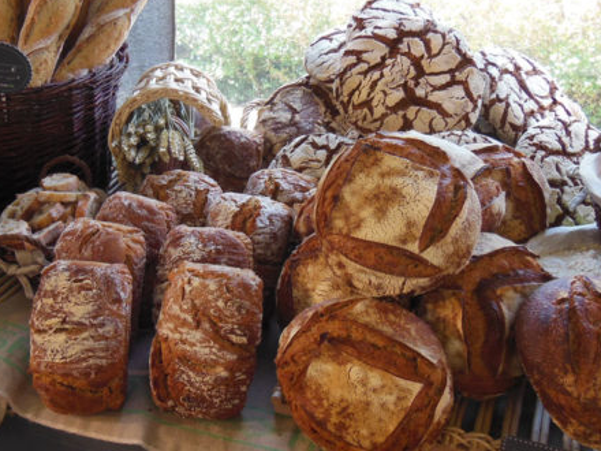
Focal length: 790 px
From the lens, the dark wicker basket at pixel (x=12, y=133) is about 1.327 m away.
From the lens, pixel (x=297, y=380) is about 0.903 m away.
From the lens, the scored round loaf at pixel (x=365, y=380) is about 0.861 m away.
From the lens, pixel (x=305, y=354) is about 0.897 m away.
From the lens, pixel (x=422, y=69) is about 1.408 m away.
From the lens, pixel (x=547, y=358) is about 0.866 m away.
